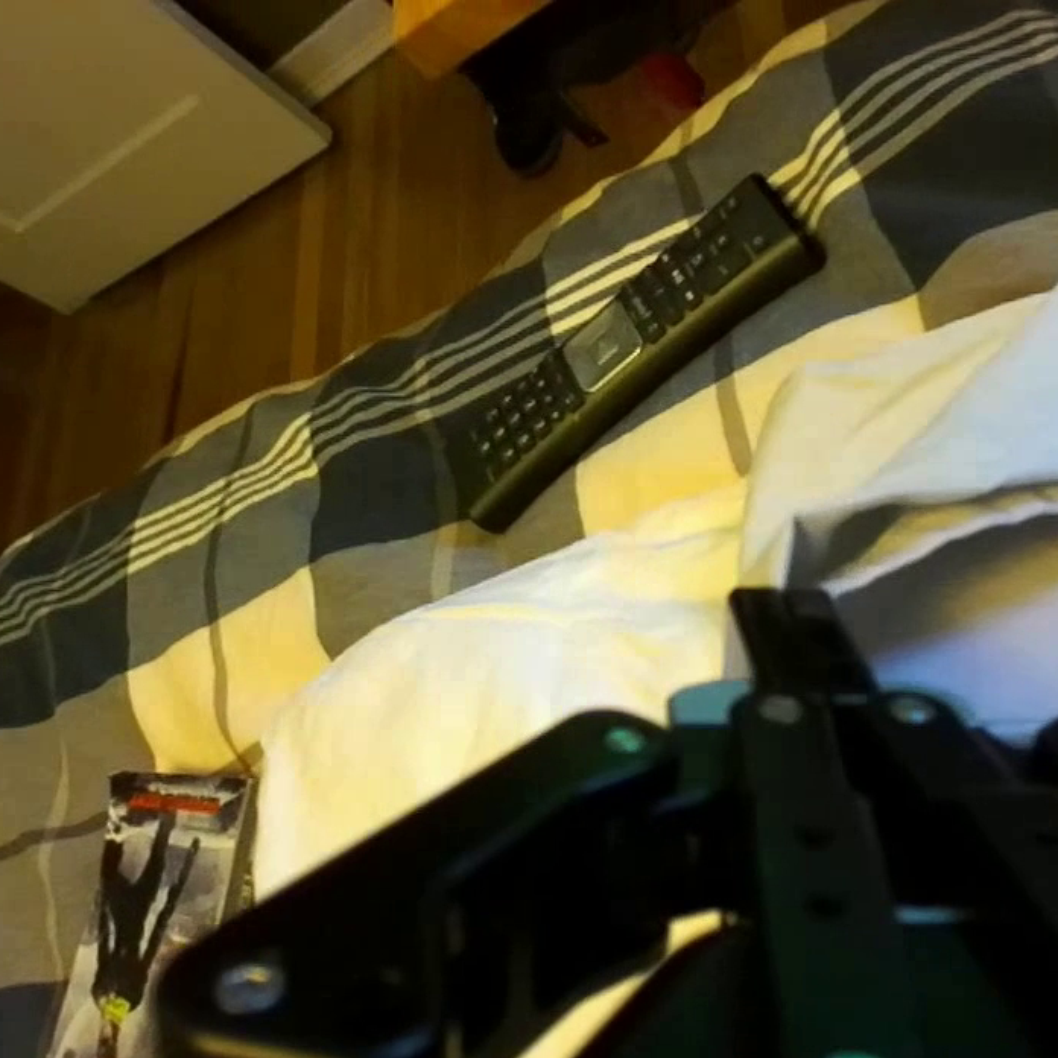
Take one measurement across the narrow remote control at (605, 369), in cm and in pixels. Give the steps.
Actual size: about 17.1 cm
Edges: (481, 473), (789, 216)
Apparent size = sqrt((789 - 481)^2 + (473 - 216)^2) = 401 px
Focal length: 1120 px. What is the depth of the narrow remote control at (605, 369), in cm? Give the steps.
Distance = focal length * actual size / apparent size = 1120 * 17.1 / 401 = 47.8 cm
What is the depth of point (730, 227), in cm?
45.9
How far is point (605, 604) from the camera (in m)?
0.398
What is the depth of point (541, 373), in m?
0.496
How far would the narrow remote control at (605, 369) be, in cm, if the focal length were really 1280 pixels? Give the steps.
Distance = focal length * actual size / apparent size = 1280 * 17.1 / 401 = 54.6 cm
